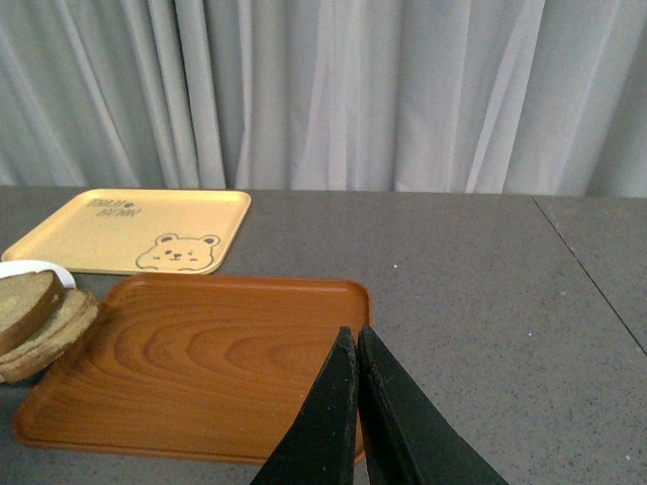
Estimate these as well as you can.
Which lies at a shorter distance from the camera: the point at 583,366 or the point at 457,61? The point at 583,366
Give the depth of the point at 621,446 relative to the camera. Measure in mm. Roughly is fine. 321 mm
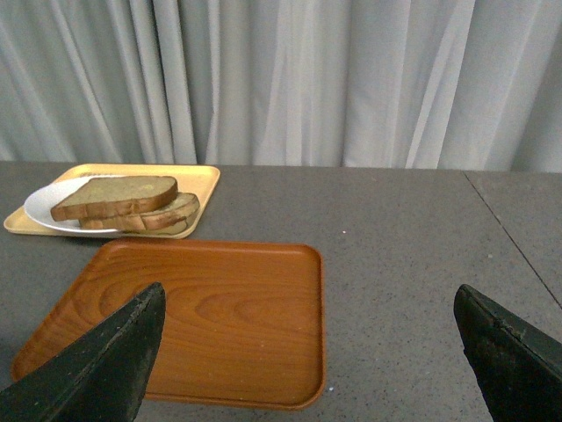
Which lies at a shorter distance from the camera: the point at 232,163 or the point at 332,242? The point at 332,242
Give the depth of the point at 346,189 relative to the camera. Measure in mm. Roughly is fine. 637 mm
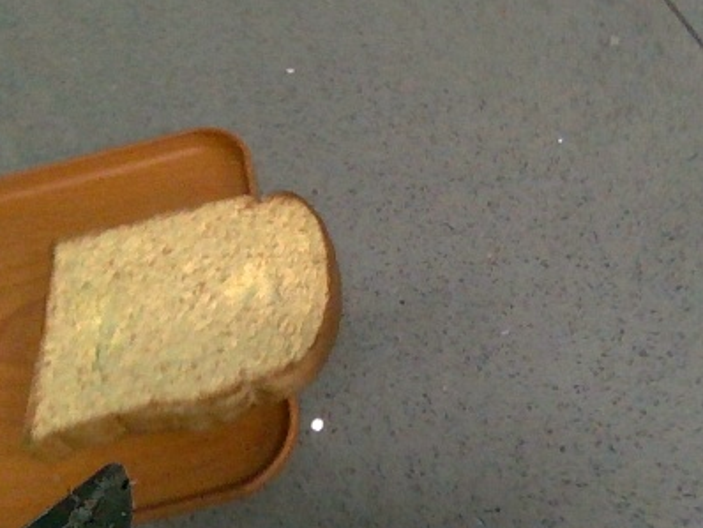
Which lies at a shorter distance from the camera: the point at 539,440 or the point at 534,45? The point at 539,440
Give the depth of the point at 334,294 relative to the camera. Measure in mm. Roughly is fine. 307 mm
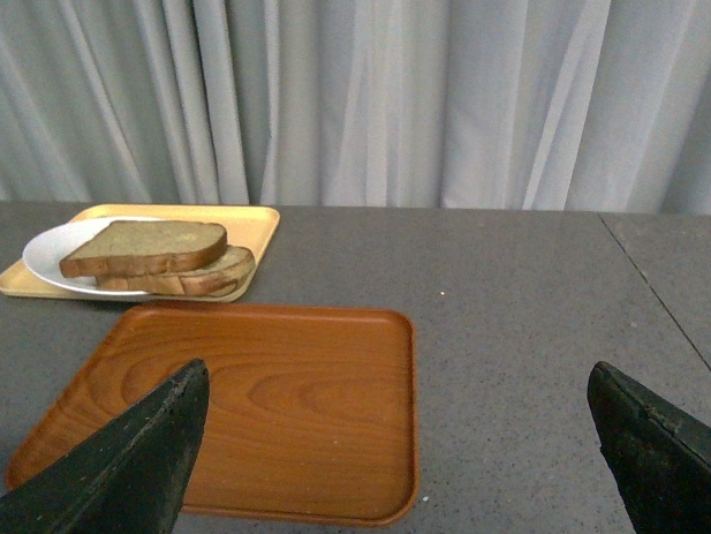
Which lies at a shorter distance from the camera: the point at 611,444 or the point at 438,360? The point at 611,444
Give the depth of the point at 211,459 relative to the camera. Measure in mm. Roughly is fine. 350 mm
